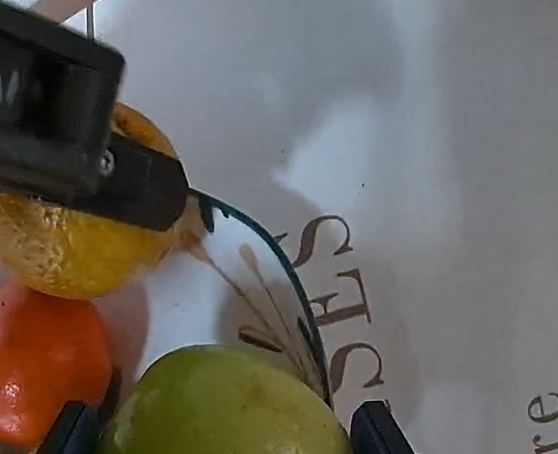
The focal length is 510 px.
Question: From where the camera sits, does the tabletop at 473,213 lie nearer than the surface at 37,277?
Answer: no

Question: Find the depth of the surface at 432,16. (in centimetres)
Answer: 18.7 centimetres from the camera.

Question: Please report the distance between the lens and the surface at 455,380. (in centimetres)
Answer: 15.0 centimetres from the camera.

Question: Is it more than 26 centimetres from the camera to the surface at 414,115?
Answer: no

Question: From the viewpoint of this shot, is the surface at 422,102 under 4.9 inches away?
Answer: no

